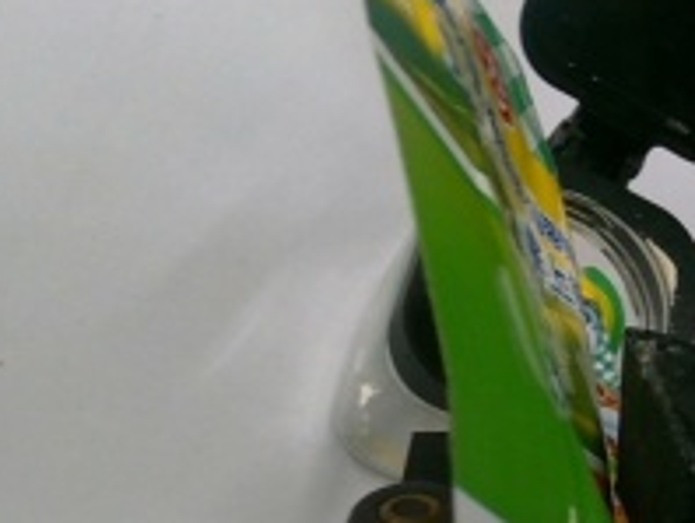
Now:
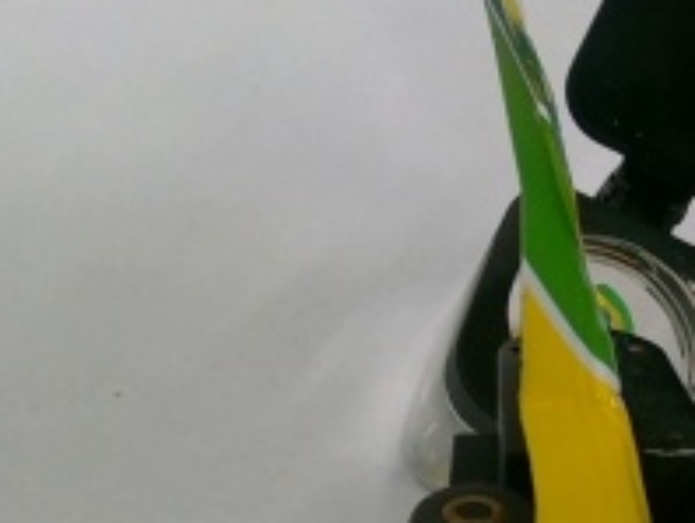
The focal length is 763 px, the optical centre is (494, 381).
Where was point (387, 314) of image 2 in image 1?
[312, 274]
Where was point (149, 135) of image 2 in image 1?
[28, 63]
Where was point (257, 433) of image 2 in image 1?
[167, 406]
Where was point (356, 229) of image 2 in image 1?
[275, 180]
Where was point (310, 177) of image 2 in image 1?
[221, 120]
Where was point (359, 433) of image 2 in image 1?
[283, 405]
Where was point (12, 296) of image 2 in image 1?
out of view
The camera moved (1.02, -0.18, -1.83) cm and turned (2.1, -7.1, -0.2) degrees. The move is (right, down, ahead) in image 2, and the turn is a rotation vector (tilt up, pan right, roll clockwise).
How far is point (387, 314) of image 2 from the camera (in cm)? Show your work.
Match in image 1: (312, 274)
Lens distortion: small
Without the rotation = (312, 274) rotated by (-2.1, 7.1, 0.2) degrees = (410, 304)
Disparity in x = 410 - 387 = 23 px
Pixels from centre = 410 - 494 = -84 px
Depth = (focal length * move right - pixels from centre * move ahead) / disparity = (763 * 1.02 - (-84) * (-1.83)) / 23 = (778.26 - 153.72) / 23 = 624.54 / 23 = 27.2 cm
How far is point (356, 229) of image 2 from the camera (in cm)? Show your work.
Match in image 1: (275, 180)
Lens distortion: small
Without the rotation = (275, 180) rotated by (-2.1, 7.1, 0.2) degrees = (376, 214)
Disparity in x = 376 - 356 = 20 px
Pixels from centre = 376 - 494 = -118 px
Depth = (focal length * move right - pixels from centre * move ahead) / disparity = (763 * 1.02 - (-118) * (-1.83)) / 20 = (778.26 - 215.94) / 20 = 562.32 / 20 = 28.1 cm
